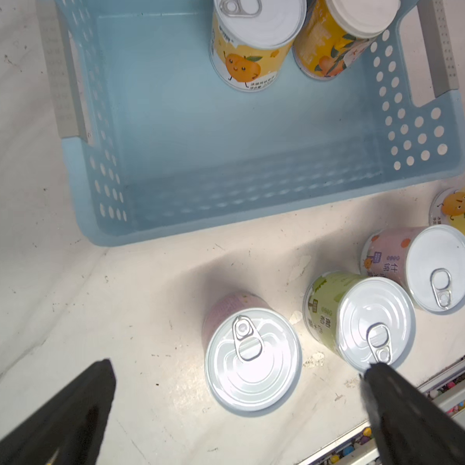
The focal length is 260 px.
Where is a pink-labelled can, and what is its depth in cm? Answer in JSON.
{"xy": [425, 257], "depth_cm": 23.0}
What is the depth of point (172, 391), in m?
0.241
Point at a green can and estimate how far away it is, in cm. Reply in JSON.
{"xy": [358, 310], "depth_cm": 21.4}
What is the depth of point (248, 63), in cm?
22.5
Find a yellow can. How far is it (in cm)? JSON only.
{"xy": [343, 26], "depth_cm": 21.3}
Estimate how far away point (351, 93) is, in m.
0.288
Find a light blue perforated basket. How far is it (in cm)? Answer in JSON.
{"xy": [185, 154], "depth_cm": 25.0}
